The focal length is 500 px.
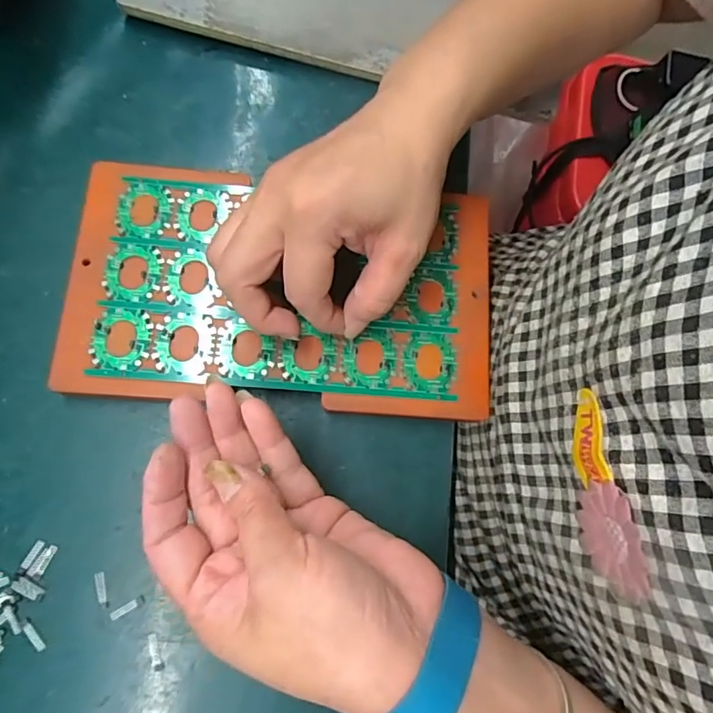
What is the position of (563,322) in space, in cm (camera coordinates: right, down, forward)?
(8.8, -1.5, 21.4)

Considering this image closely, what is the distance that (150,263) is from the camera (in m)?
0.29

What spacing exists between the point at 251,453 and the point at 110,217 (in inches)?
6.75

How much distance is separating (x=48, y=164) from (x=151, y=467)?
0.738 ft

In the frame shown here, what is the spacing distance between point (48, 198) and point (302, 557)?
27.0 centimetres

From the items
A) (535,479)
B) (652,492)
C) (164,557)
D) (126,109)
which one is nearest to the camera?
(652,492)

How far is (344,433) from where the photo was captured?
288 mm

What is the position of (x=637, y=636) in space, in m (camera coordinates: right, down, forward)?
(0.095, 0.095, 0.170)

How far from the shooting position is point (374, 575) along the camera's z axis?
0.19 m

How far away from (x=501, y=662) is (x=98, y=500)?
0.21m

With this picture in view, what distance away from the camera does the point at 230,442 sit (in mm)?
224

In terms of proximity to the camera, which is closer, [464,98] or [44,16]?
[464,98]

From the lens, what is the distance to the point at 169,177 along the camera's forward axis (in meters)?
0.30

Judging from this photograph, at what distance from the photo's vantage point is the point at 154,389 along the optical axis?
0.889 ft

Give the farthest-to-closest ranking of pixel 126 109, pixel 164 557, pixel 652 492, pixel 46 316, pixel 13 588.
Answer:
pixel 126 109
pixel 46 316
pixel 13 588
pixel 164 557
pixel 652 492

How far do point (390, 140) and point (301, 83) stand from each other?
15.5 centimetres

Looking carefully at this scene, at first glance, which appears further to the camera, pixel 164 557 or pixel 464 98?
pixel 464 98

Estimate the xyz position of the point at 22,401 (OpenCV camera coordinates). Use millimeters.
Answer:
(-187, 25, 280)

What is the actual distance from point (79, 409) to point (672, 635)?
0.29 metres

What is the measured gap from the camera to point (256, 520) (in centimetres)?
19.3

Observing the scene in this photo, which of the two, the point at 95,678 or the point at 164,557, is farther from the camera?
the point at 95,678

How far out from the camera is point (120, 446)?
0.28 metres

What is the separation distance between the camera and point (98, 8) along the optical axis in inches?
13.40
